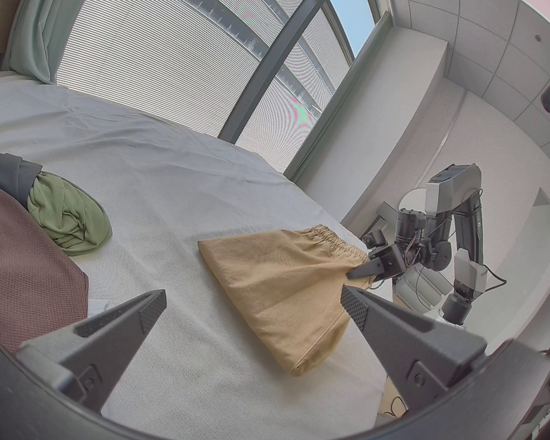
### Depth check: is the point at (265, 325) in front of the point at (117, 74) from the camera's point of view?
yep

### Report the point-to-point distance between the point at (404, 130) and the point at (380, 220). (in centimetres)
around 115.4 cm

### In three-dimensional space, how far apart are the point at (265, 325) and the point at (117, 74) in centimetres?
around 127.8 cm

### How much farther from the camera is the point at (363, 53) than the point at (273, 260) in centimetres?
around 130.8 cm

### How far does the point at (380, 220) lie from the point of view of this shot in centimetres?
around 235.4 cm

